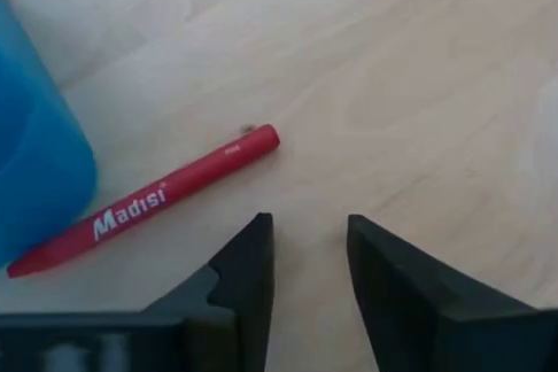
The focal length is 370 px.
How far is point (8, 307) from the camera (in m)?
0.109
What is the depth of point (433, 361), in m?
0.063
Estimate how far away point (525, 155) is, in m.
0.133
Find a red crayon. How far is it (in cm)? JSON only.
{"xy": [148, 201], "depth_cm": 11.5}
